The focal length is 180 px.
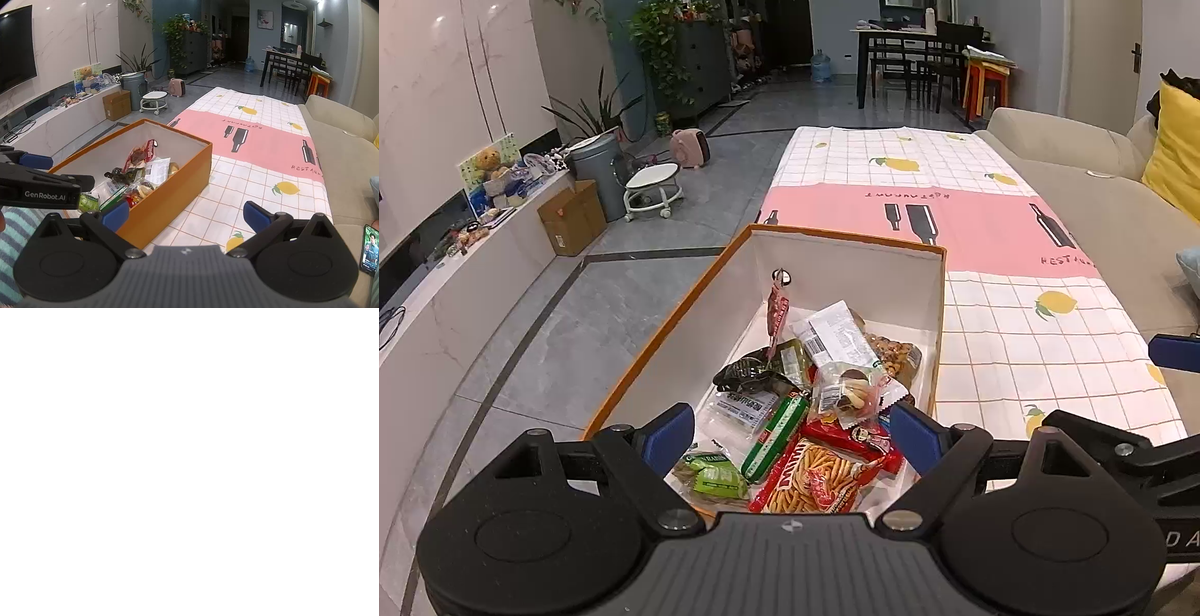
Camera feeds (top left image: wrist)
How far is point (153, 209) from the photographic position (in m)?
0.264

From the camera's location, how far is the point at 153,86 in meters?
2.574

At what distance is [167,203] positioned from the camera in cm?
29.3

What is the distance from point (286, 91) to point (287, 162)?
3.237m

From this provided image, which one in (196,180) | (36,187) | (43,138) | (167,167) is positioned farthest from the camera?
(43,138)

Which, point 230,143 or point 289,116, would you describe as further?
point 289,116

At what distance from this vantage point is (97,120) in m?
1.594

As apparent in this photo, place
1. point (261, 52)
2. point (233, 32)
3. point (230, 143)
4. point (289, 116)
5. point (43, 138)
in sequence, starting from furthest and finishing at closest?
point (233, 32) → point (261, 52) → point (43, 138) → point (289, 116) → point (230, 143)

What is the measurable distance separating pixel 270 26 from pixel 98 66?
458.8 centimetres

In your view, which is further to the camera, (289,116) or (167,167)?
(289,116)

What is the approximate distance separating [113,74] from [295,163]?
2.109 meters

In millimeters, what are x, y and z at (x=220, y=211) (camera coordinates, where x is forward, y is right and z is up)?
(359, 73, -106)

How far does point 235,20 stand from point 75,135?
5706mm

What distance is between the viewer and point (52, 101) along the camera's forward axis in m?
1.297

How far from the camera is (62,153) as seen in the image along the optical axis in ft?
4.048

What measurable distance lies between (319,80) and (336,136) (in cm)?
209.8

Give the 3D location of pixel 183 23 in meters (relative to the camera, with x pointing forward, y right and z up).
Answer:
(2.422, -0.059, 2.420)

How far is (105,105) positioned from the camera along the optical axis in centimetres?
160.7

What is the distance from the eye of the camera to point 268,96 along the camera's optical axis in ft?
8.143

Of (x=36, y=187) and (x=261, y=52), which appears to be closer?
(x=36, y=187)

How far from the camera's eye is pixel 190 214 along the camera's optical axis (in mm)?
357

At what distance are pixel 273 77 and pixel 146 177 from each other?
4.548 m

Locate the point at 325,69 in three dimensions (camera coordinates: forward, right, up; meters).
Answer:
(2.110, 2.508, 1.650)
